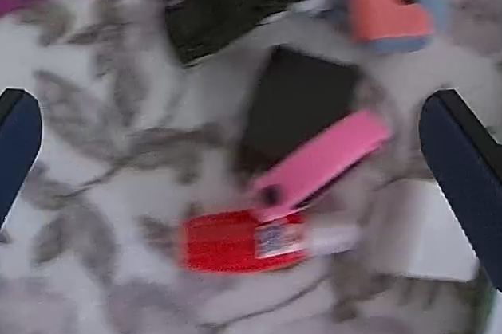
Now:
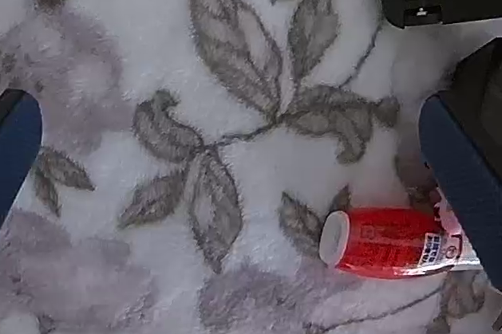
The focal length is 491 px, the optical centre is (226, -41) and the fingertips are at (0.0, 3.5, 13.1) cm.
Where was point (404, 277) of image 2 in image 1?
[268, 268]
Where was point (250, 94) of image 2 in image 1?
[94, 149]
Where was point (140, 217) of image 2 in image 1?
[45, 256]
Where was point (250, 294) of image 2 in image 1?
[144, 303]
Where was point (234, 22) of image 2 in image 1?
[70, 102]
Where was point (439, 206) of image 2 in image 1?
[280, 203]
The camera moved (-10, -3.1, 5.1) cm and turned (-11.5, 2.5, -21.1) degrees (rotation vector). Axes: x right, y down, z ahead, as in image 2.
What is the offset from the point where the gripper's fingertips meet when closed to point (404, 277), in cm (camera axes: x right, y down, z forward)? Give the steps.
Same point in image 1: (268, 268)
Lens distortion: too large to triangulate
Estimated depth: about 14.3 cm
Right of the camera: about 6.5 cm
Down from the camera: about 11.6 cm
Offset = (right, down, depth) - fingertips = (6.5, 11.6, 14.3) - (0.0, 3.5, 13.1) = (6.5, 8.1, 1.2) cm
Between the fingers? no
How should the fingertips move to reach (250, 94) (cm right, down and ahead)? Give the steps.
Same point in image 1: (94, 149)
Lens distortion: too large to triangulate
Estimated depth: about 17.0 cm
Right of the camera = (x - centre x) * depth / focal length = (250 - 226) * 17.0 / 491 = 0.8 cm
Down from the camera = (y - centre y) * depth / focal length = (94 - (-41)) * 17.0 / 491 = 4.7 cm
Offset = (right, down, depth) - fingertips = (0.8, 4.7, 17.0) - (0.0, 3.5, 13.1) = (0.8, 1.2, 3.9) cm
Between the fingers? no
